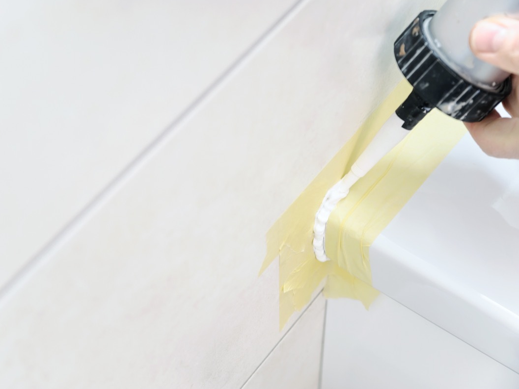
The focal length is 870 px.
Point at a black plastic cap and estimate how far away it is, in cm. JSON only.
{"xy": [441, 79], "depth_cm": 42.5}
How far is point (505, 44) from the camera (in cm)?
38.8
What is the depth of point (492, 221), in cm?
50.5
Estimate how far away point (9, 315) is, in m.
0.322
